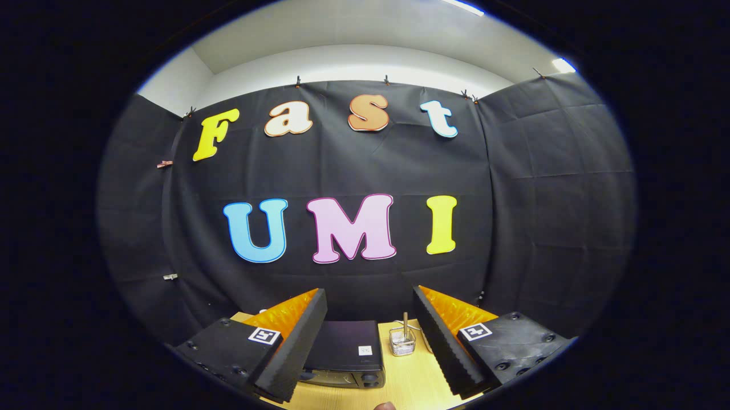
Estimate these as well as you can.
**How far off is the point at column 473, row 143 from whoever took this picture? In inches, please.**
about 32.3 in

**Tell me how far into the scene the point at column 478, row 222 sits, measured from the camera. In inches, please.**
about 33.1 in

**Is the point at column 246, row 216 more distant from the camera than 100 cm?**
no

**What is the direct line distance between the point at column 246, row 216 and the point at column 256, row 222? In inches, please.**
about 2.4 in

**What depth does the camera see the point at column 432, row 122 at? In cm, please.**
about 77.4 cm

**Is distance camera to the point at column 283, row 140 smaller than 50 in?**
yes

